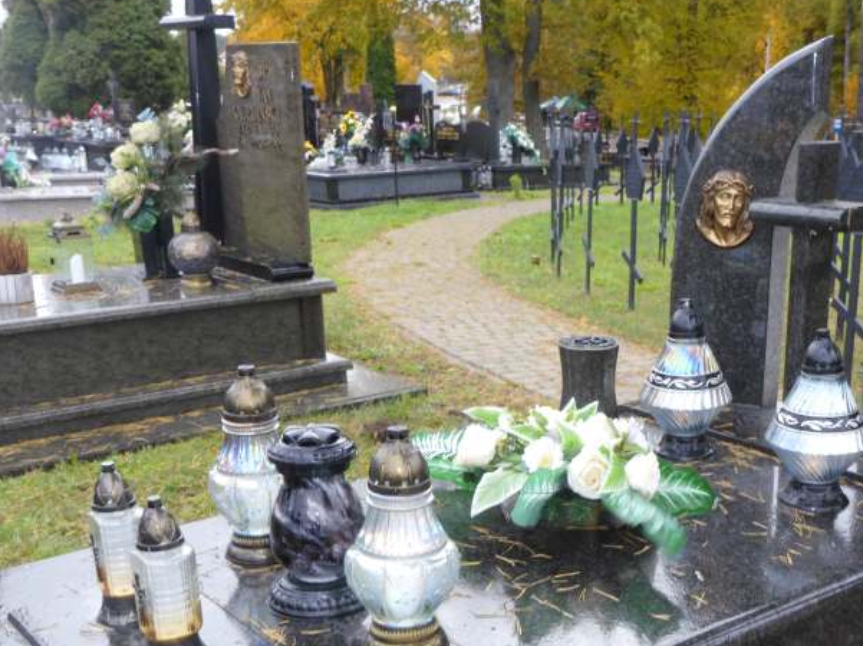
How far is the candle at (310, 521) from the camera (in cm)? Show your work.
Edges: (316, 423), (316, 620)
Real size ≈ 30.6 cm
Size in pixels = 620 - 423 = 197 px
Focal length ≈ 1190 px
Depth = focal length * real size / size in pixels = 1190 * 30.6 / 197 = 184.8 cm
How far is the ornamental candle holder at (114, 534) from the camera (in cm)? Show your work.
Edges: (113, 460), (107, 626)
Real size ≈ 26.0 cm
Size in pixels = sqrt((113 - 107)^2 + (626 - 460)^2) = 166 px
Depth = focal length * real size / size in pixels = 1190 * 26.0 / 166 = 186.4 cm
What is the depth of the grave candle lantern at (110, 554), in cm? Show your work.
Edges: (114, 461), (114, 629)
Real size ≈ 26.3 cm
Size in pixels = 629 - 461 = 168 px
Depth = focal length * real size / size in pixels = 1190 * 26.3 / 168 = 186.3 cm
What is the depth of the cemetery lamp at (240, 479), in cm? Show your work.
Edges: (245, 364), (245, 569)
Real size ≈ 33.8 cm
Size in pixels = 569 - 364 = 205 px
Depth = focal length * real size / size in pixels = 1190 * 33.8 / 205 = 196.2 cm
